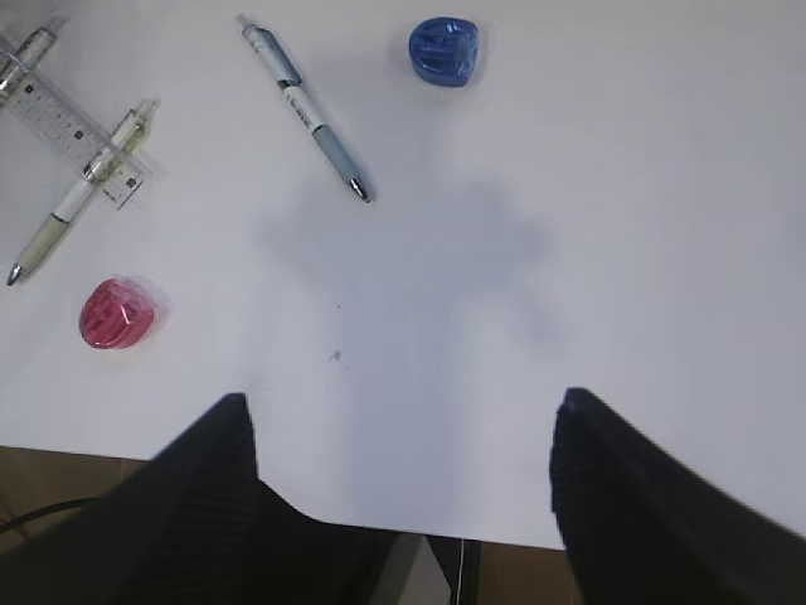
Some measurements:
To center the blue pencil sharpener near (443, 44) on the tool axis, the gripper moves 33 mm right and 47 mm up.
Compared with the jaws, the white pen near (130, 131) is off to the left.
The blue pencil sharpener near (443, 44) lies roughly 301 mm from the fingertips.
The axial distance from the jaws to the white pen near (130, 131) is 309 mm.
